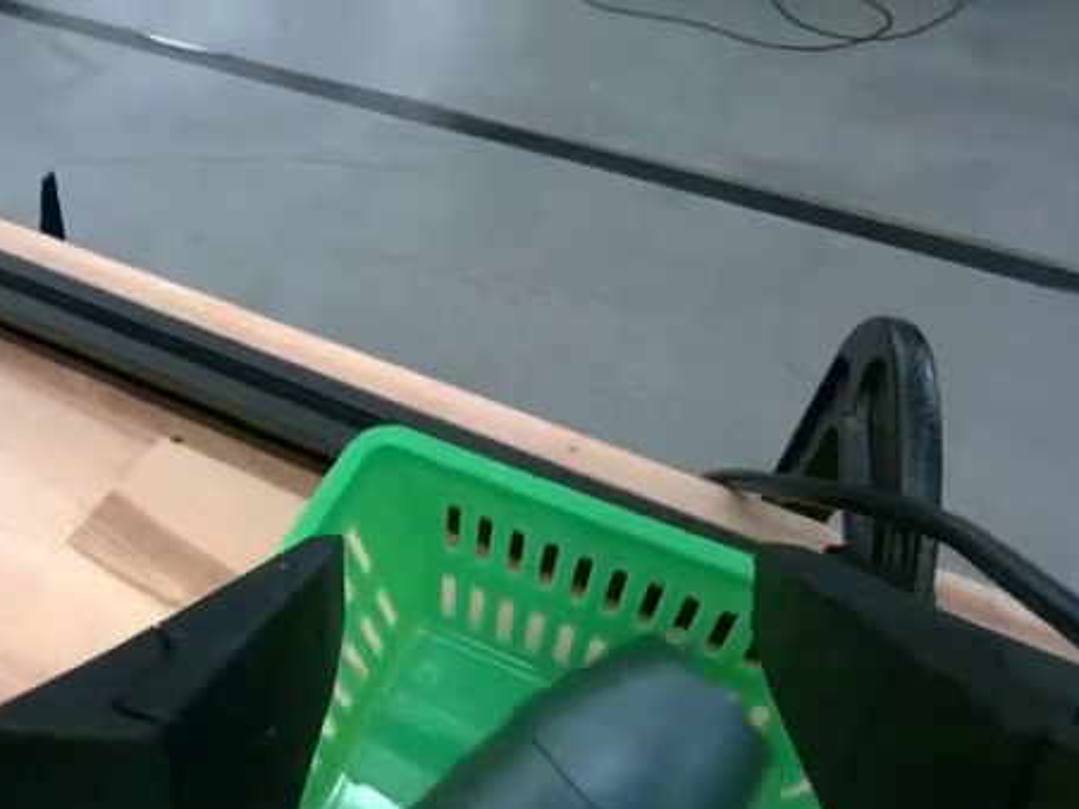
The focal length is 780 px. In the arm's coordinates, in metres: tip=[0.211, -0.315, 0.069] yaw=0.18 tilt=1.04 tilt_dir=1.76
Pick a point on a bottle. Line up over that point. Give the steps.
Bottle: at (605, 752)
Going straight down, the gripper lands at: (537, 689)
Gap right in the picture ≈ 0.011 m
Gap up in the picture ≈ -0.014 m
Picture right, in the arm's axes = (cos(yaw), sin(yaw)) = (cos(0.18), sin(0.18)) = (0.984, 0.179)
Picture up, in the arm's axes = (-sin(yaw), cos(yaw)) = (-0.179, 0.984)
Move = gap right × picture right + gap up × picture up = 0.011 × (0.984, 0.179) + (-0.014) × (-0.179, 0.984) = (0.013, -0.012) m
Target = tip + move = (0.211, -0.315) + (0.013, -0.012) = (0.224, -0.327) m
Length of the move = √(0.013² + (-0.012)²) = 0.018 m
Lined up before moving (within 0.02 m)? 0.018 < 0.02, so yes
